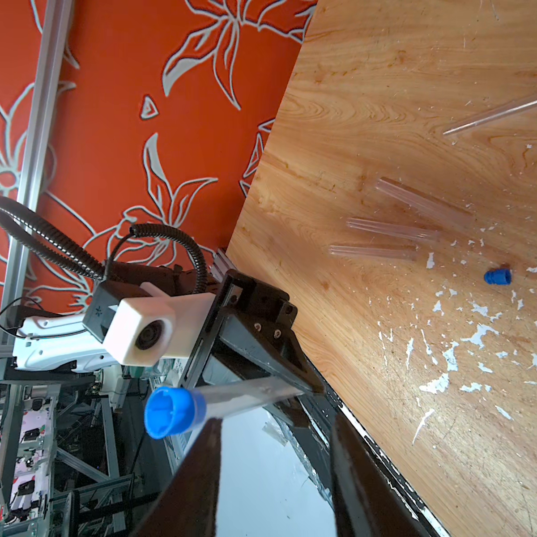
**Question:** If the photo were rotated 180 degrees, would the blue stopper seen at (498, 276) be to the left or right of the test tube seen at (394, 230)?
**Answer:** left

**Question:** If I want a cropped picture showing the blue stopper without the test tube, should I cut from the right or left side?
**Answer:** left

